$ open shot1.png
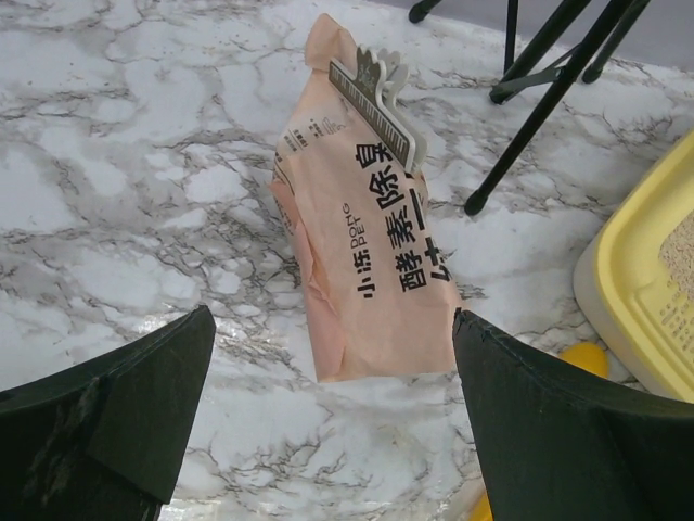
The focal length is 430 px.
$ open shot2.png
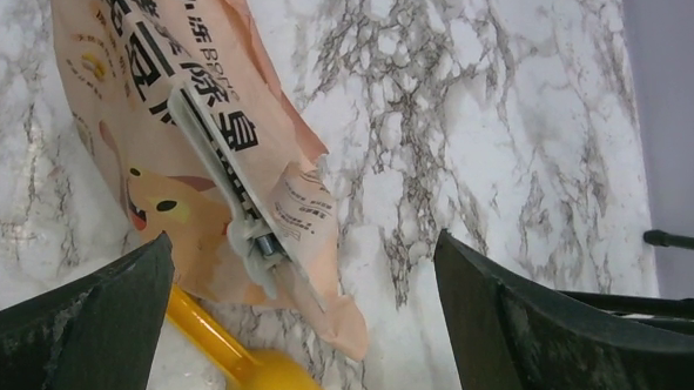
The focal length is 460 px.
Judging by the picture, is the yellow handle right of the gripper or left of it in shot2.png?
left
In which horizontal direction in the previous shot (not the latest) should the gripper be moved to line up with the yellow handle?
right
